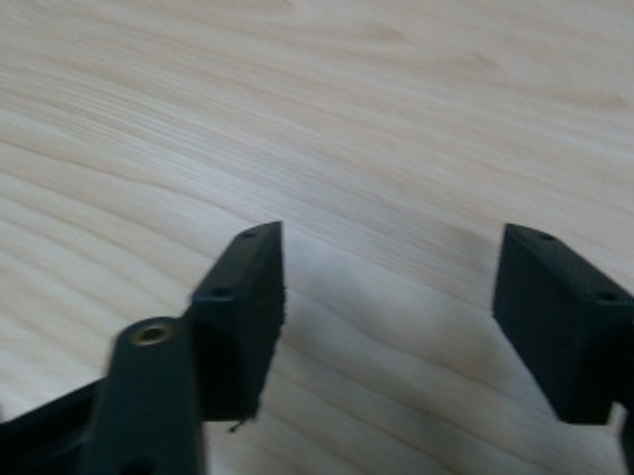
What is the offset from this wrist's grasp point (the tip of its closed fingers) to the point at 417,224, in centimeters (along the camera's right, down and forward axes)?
(1.2, -1.2, 1.3)

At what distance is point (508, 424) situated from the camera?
3.83 inches

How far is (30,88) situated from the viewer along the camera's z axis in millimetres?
160

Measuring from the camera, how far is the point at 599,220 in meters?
0.121

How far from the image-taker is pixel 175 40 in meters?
0.169

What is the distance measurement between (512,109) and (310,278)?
0.091m

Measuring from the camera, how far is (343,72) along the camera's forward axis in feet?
0.511

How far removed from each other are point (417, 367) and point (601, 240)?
6.6cm

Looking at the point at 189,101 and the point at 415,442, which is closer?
the point at 415,442

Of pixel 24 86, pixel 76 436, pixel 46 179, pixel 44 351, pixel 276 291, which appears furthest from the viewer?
pixel 24 86

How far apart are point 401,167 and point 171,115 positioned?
80 millimetres

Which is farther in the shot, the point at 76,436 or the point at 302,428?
the point at 302,428

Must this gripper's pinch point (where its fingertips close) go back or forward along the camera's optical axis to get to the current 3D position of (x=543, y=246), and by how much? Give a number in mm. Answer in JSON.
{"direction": "back", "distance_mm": 33}

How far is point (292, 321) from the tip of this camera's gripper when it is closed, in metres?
0.027

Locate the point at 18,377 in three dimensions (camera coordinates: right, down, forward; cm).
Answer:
(-7.4, 3.5, 11.1)

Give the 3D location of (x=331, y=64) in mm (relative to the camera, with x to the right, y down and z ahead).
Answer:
(6, -64, 158)

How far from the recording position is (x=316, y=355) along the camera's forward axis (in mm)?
108

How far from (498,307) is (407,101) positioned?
0.079 meters

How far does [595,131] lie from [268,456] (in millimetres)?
140

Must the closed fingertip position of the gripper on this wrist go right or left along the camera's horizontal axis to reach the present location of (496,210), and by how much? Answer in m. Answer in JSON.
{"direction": "right", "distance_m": 0.036}

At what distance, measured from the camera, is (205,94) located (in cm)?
15.4

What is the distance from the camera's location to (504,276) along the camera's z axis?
8.7 cm

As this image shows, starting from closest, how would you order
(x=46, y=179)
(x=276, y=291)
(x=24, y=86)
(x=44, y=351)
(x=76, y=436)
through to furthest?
(x=76, y=436) < (x=276, y=291) < (x=44, y=351) < (x=46, y=179) < (x=24, y=86)

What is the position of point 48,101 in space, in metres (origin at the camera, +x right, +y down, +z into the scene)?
(-0.094, -0.048, 0.157)

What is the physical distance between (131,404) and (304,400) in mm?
57

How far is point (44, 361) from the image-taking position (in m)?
0.112

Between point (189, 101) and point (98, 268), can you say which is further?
point (189, 101)
